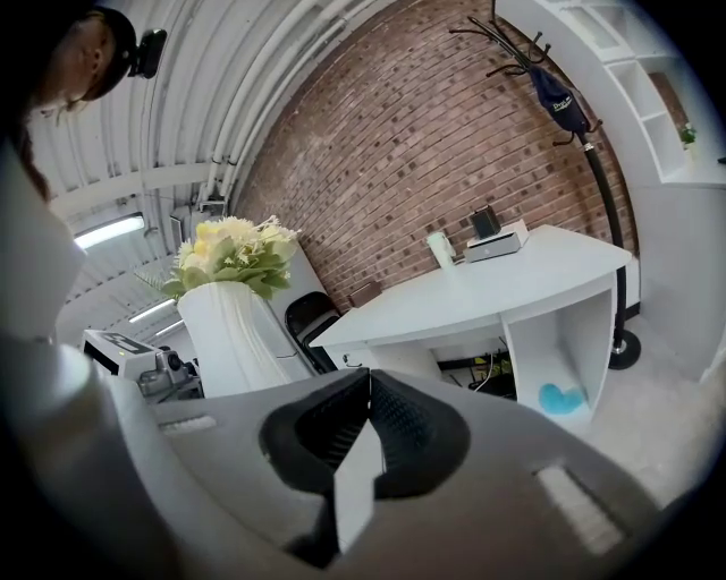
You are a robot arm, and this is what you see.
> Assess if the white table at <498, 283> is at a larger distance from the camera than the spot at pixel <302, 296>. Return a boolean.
false
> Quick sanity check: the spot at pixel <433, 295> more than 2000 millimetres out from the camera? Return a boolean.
false
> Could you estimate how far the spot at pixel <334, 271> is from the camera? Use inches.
56 inches
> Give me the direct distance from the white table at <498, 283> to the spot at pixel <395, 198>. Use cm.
77 centimetres
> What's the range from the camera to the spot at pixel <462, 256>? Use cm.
89 centimetres
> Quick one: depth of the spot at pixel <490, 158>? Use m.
0.62 metres
